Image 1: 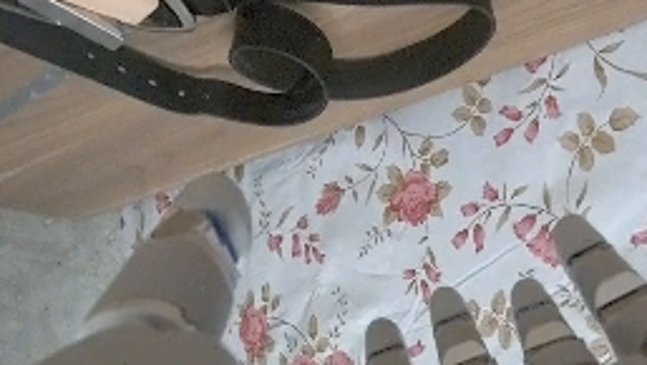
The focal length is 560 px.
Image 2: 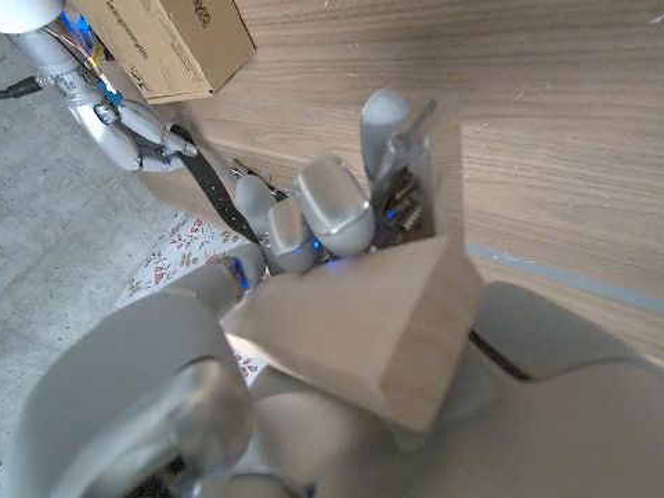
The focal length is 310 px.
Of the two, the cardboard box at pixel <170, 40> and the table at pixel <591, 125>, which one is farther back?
The cardboard box is further.
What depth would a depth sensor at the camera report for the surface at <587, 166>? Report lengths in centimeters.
I'd estimate 24.5 centimetres.
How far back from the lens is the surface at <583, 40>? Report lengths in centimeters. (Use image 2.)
Its depth is about 19.2 centimetres.
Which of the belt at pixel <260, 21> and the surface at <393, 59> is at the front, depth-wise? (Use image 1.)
The belt at pixel <260, 21>, I think.
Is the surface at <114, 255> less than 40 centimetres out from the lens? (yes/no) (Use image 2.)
No.
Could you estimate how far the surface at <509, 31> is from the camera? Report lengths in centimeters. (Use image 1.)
Roughly 48.9 centimetres from the viewpoint.
